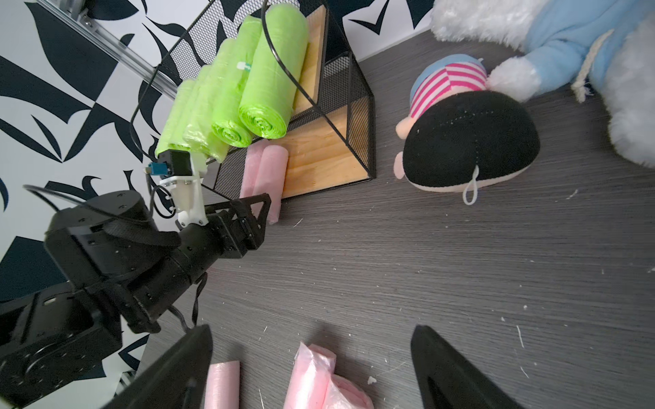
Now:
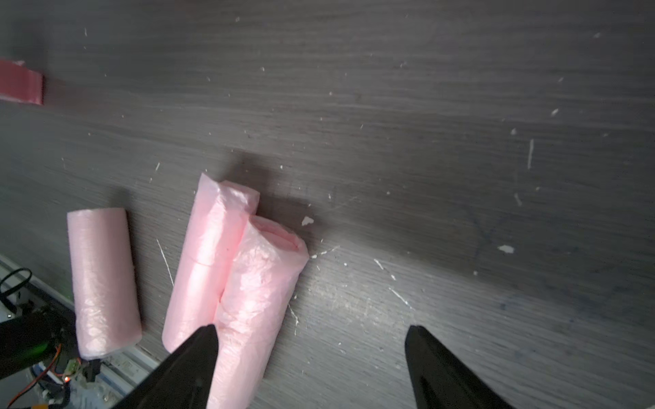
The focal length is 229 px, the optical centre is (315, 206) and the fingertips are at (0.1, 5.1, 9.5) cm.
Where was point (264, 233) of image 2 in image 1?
[341, 390]
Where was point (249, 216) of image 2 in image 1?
[330, 376]
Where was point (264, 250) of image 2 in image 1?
[343, 405]
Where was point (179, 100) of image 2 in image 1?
[283, 284]
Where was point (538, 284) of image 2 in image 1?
out of view
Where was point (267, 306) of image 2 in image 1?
out of view
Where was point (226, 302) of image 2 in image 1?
out of view
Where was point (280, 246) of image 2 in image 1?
[353, 403]
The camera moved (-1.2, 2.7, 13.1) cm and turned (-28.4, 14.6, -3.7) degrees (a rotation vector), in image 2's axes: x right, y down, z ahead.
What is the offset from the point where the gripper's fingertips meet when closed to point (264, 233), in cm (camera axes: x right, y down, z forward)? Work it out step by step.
Same point in image 1: (341, 390)
Lens distortion: small, but non-square pixels can throw off triangulation
Estimated depth ≈ 16.4 cm
Right of the camera = (x − centre x) × depth / focal length = (264 − 315) × 16.4 / 229 = -3.7 cm
Down from the camera = (y − centre y) × depth / focal length = (233 − 206) × 16.4 / 229 = 1.9 cm
From the fingertips = (right, down, depth) − fingertips = (-3.7, 1.9, 16.4) − (0.1, 5.1, 9.5) = (-3.8, -3.2, 6.9) cm
If I closed now, would that point be between the fingertips? no
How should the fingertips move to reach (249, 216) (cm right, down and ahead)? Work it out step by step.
Same point in image 1: (330, 376)
Lens distortion: small, but non-square pixels can throw off triangulation
Estimated depth ≈ 17.5 cm
Right of the camera = (x − centre x) × depth / focal length = (249 − 315) × 17.5 / 229 = -5.0 cm
Down from the camera = (y − centre y) × depth / focal length = (216 − 206) × 17.5 / 229 = 0.8 cm
From the fingertips = (right, down, depth) − fingertips = (-5.0, 0.8, 17.5) − (0.1, 5.1, 9.5) = (-5.1, -4.3, 8.0) cm
If I closed now, would that point be between the fingertips? no
